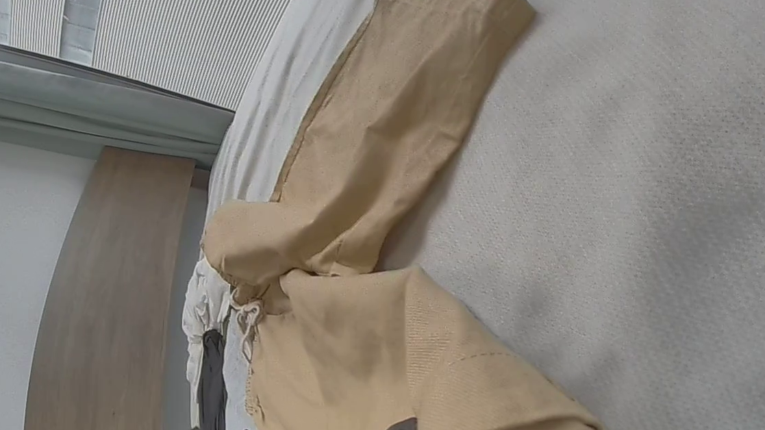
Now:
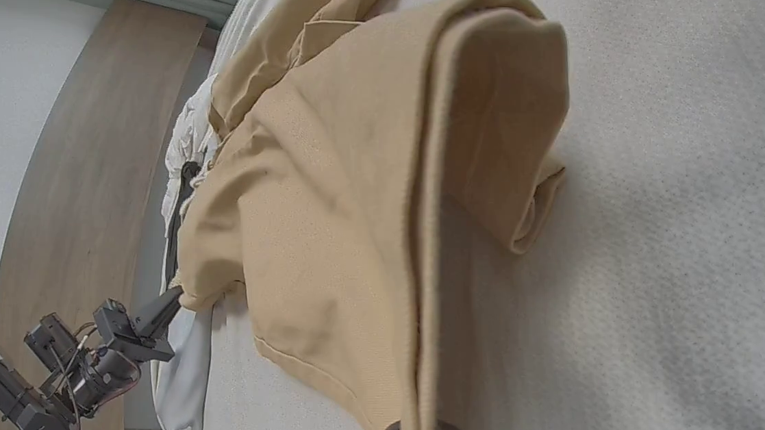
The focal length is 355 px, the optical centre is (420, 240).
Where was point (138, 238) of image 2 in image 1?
[161, 394]
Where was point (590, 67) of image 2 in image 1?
[654, 386]
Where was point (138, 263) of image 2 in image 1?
[165, 419]
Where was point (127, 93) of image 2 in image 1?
[129, 246]
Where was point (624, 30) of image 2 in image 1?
[683, 353]
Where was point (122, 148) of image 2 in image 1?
[131, 303]
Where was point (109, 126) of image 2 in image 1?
[116, 281]
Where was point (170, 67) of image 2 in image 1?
[166, 214]
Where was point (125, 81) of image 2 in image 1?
[125, 233]
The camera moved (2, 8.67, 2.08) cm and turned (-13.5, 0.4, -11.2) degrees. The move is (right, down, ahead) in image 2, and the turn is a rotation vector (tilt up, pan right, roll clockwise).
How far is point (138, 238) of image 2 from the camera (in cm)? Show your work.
In image 1: (161, 394)
Lens distortion: too large to triangulate
Depth ≈ 83.4 cm
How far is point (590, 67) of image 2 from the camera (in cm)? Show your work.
In image 1: (654, 386)
Lens distortion: too large to triangulate
Depth ≈ 8.9 cm
